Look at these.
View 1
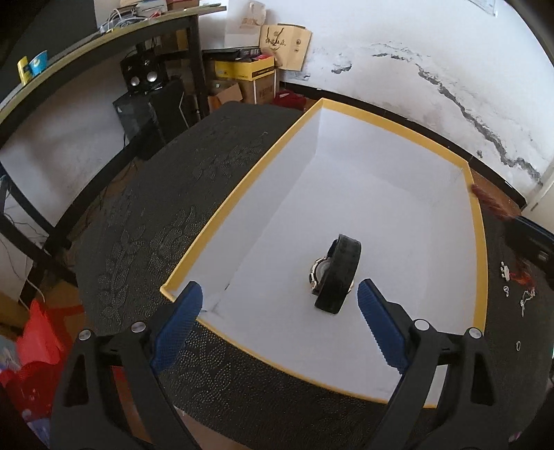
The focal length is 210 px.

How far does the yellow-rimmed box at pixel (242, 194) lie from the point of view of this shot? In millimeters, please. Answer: 175 millimeters
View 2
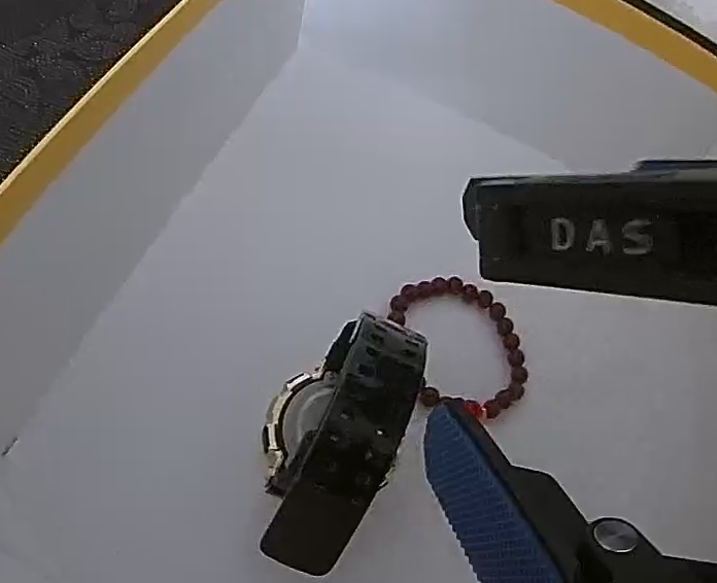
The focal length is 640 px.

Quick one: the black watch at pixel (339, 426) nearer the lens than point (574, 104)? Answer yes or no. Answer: yes
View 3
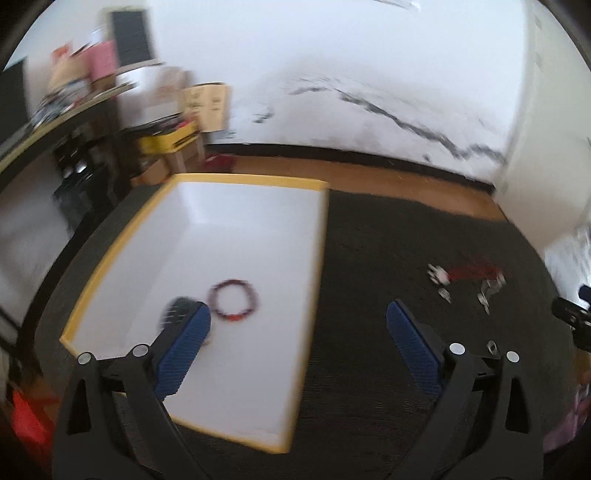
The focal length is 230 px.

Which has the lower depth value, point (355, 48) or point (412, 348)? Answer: point (412, 348)
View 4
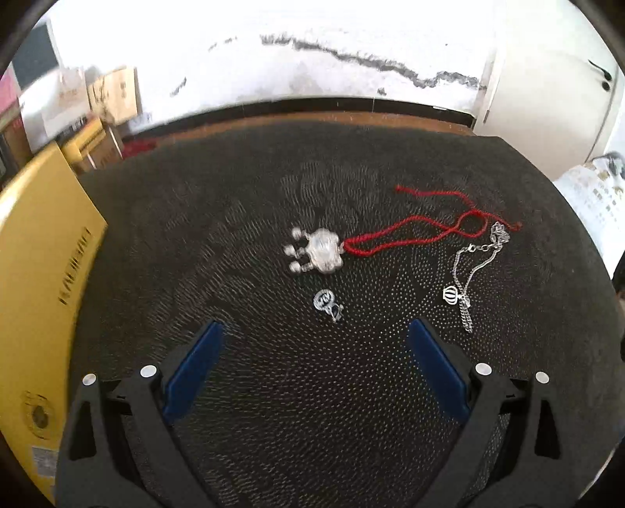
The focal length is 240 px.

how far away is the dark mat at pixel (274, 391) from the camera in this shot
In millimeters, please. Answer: 114 millimeters
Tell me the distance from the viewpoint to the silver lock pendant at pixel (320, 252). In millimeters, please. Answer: 158 millimeters
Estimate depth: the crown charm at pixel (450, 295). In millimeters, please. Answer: 143 millimeters
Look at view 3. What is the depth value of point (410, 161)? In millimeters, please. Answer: 1469 millimeters
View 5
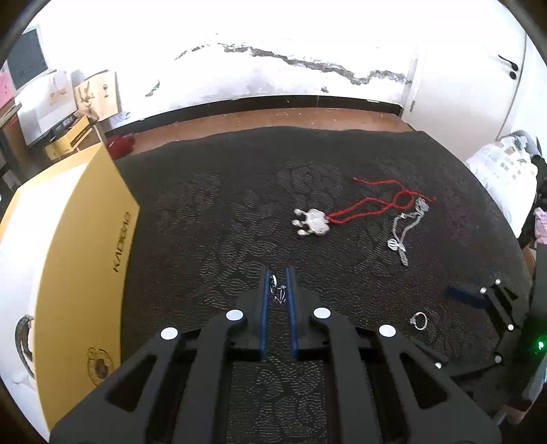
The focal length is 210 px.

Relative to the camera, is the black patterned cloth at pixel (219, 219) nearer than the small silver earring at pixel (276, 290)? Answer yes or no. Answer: no
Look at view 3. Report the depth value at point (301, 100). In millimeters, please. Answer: 1306 millimeters
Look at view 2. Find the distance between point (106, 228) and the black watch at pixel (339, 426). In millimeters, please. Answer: 100 millimeters
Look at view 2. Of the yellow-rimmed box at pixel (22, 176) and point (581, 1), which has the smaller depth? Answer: the yellow-rimmed box at pixel (22, 176)
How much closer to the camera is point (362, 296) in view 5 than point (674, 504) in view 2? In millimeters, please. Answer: 78 millimeters
